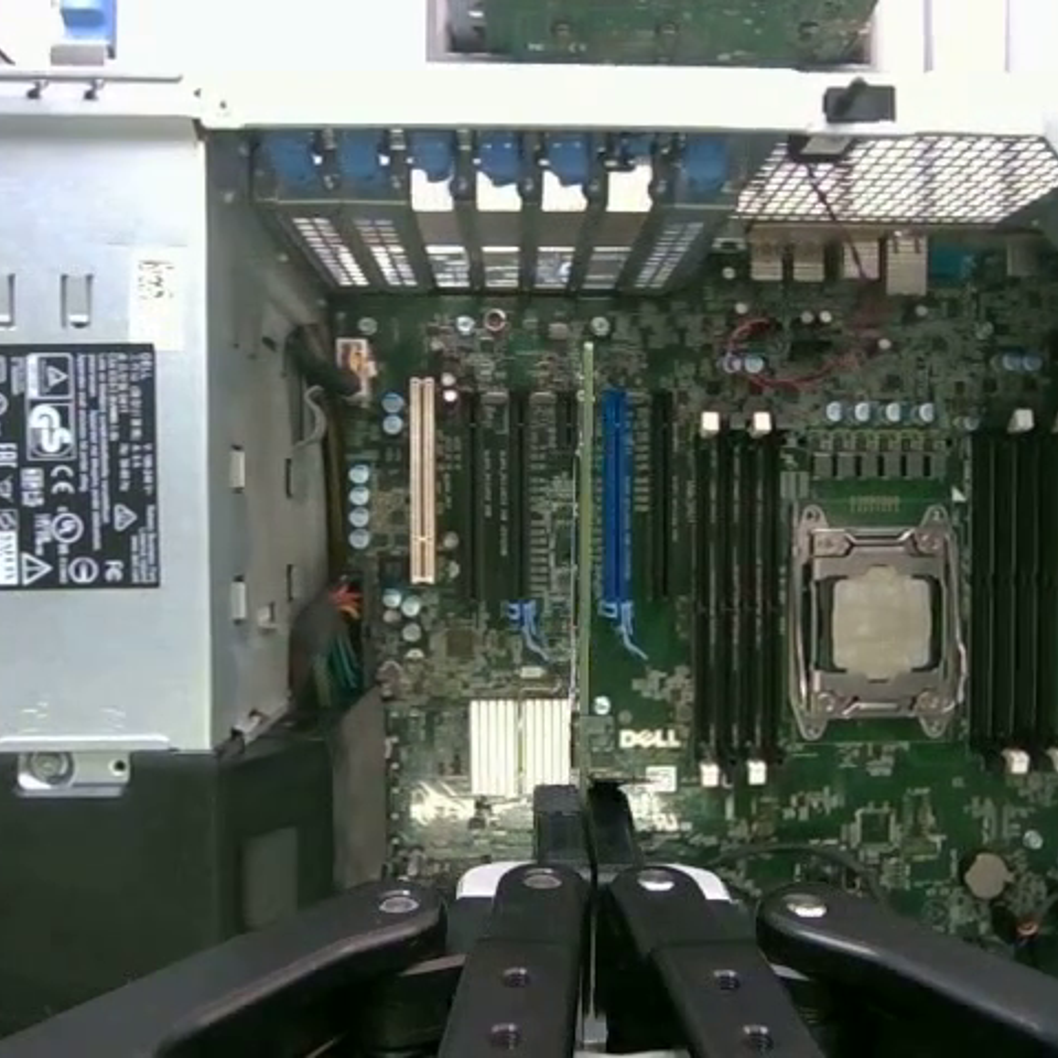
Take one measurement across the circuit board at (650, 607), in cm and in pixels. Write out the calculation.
Actual size ≈ 26.5 cm
Edge pixels: (365, 623), (971, 589)
Size in the image = sqrt((971 - 365)^2 + (623 - 589)^2) = 607 px
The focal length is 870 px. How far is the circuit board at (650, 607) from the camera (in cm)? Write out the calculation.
Distance from the camera = focal length * actual size / size in the image = 870 * 26.5 / 607 = 38.0 cm
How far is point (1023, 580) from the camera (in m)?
0.383
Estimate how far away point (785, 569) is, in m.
0.380
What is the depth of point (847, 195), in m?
0.313
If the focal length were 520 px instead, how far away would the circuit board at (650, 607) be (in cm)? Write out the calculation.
Distance from the camera = focal length * actual size / size in the image = 520 * 26.5 / 607 = 22.7 cm
